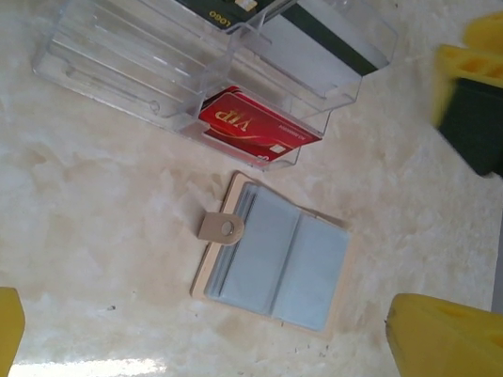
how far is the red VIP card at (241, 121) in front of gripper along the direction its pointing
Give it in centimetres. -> 17.8
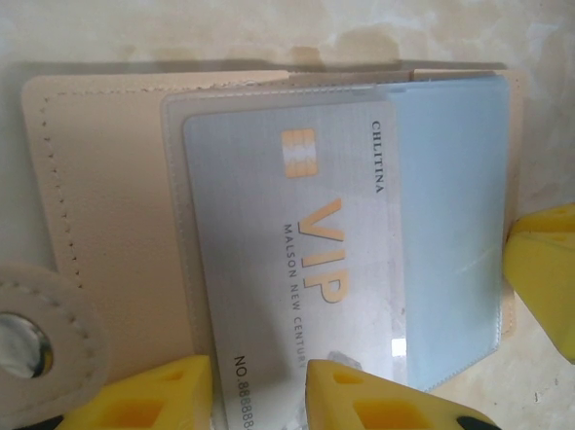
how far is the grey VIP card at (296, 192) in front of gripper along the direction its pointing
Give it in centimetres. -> 2.0
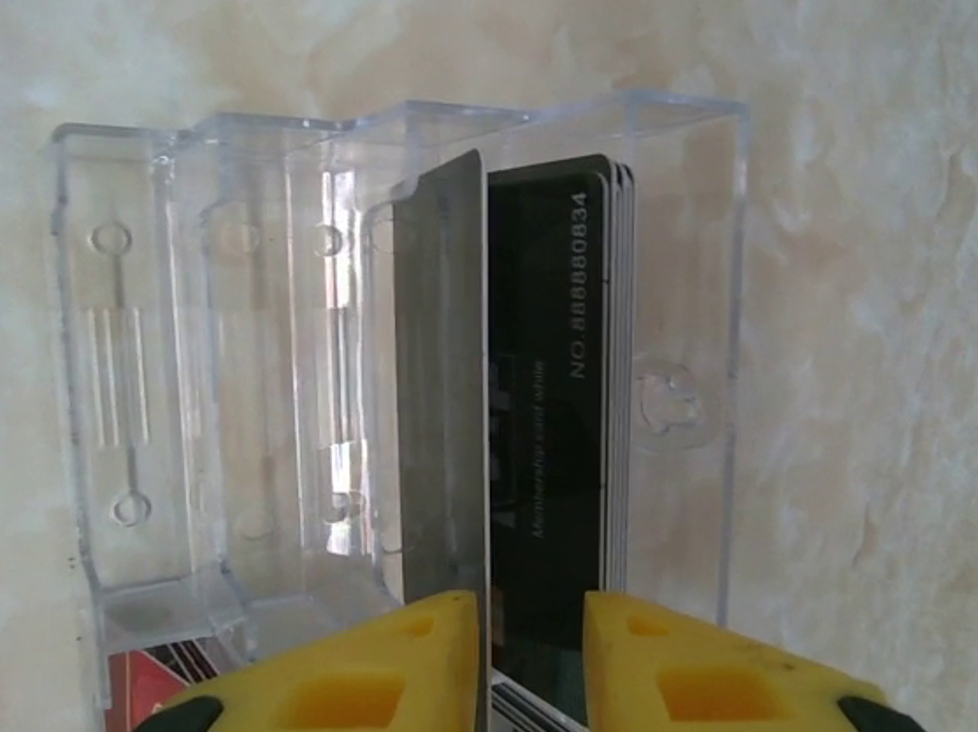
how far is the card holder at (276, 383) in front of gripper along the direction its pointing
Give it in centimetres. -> 8.3
